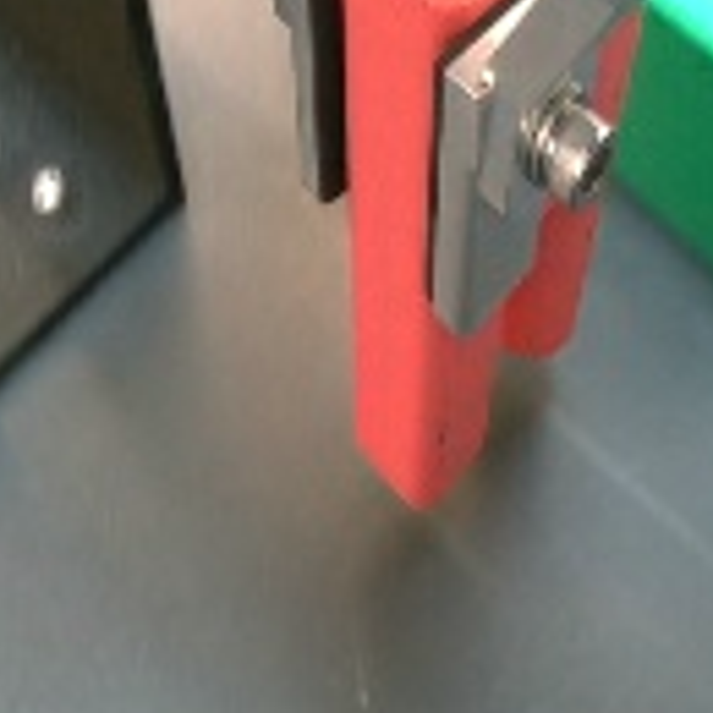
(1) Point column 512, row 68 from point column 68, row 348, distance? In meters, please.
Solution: Approximately 0.163 meters.
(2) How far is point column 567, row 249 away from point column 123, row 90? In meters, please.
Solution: Approximately 0.127 meters.
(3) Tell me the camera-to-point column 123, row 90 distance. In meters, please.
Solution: Approximately 0.240 meters.
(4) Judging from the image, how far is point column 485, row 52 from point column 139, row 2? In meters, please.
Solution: Approximately 0.128 meters.
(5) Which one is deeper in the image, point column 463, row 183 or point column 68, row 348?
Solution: Point column 68, row 348.
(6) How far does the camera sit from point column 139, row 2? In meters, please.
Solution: Approximately 0.217 meters.
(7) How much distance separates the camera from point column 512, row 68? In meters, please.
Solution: Approximately 0.112 meters.
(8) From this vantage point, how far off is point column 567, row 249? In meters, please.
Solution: Approximately 0.196 meters.
